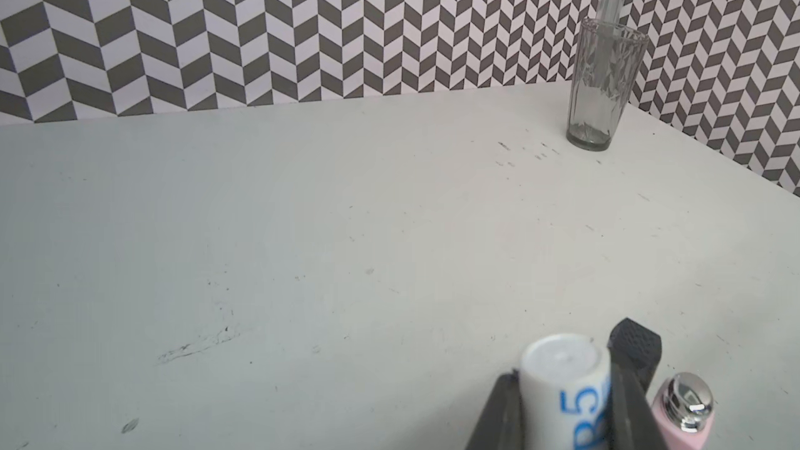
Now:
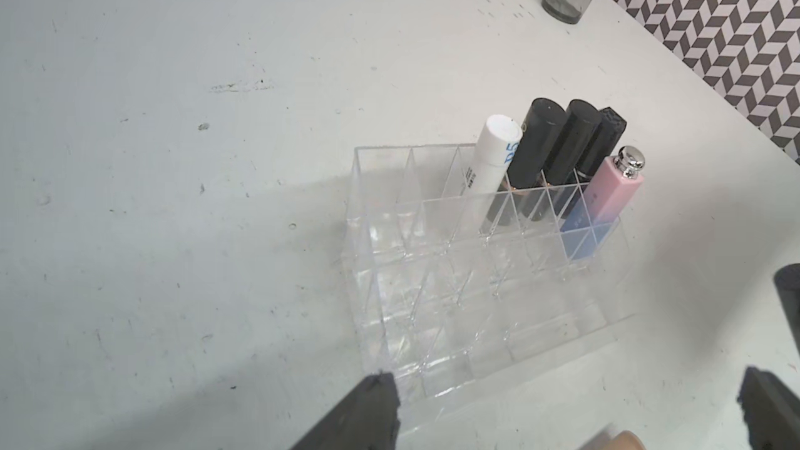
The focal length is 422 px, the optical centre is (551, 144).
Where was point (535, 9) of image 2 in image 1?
[560, 144]
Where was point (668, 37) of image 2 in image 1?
[711, 136]
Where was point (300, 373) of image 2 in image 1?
out of view
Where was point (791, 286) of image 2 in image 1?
out of view
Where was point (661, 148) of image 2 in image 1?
[741, 296]
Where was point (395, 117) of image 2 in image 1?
[389, 343]
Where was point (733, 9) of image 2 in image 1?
[780, 93]
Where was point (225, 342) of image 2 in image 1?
out of view
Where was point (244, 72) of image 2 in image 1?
[203, 325]
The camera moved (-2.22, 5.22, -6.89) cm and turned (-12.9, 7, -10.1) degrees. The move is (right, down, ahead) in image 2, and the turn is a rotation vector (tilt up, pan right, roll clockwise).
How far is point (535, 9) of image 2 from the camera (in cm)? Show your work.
In image 1: (560, 144)
Lens distortion: small, but non-square pixels can throw off triangulation
Depth by eye: about 60.3 cm
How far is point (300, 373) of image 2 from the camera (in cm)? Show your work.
In image 1: out of view, so can't triangulate
Depth by eye: about 18.8 cm
